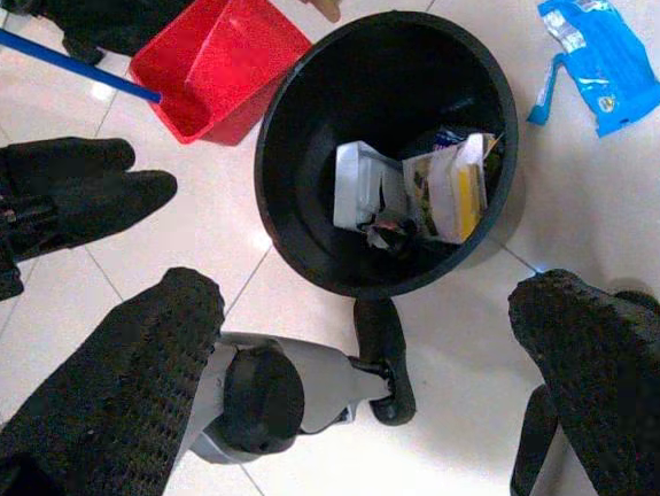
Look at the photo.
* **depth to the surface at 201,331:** 9.3 cm
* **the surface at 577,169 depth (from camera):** 54.6 cm
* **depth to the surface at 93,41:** 84.2 cm
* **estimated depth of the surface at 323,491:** 69.2 cm
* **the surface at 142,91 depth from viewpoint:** 72.7 cm
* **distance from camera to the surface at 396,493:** 64.1 cm
